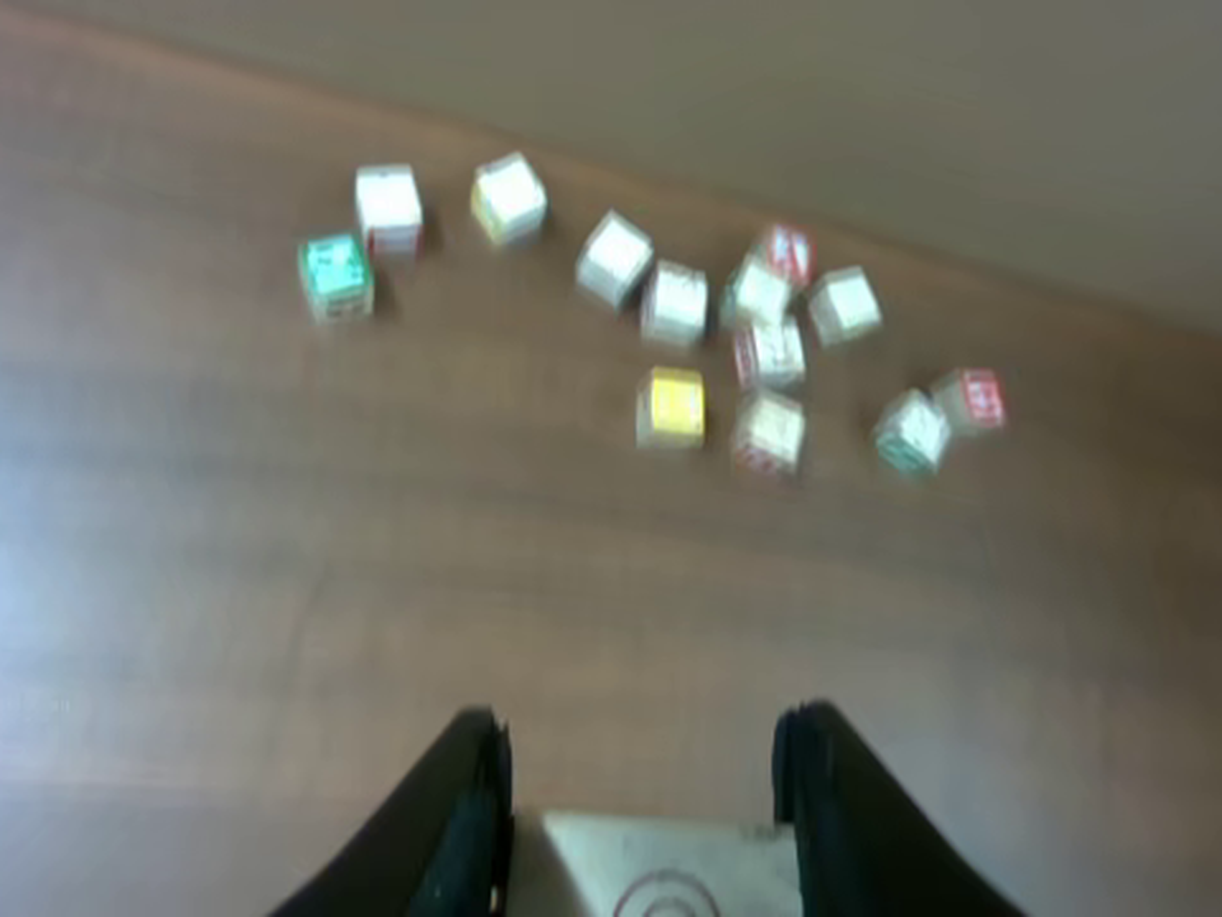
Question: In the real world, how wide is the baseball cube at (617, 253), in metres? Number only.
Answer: 0.036

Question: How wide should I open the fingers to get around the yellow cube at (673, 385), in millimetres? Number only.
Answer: 35

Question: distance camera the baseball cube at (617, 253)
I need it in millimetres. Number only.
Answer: 467

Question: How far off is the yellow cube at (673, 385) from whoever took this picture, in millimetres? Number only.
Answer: 454

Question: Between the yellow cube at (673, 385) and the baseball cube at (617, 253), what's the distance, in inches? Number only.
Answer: 3.3

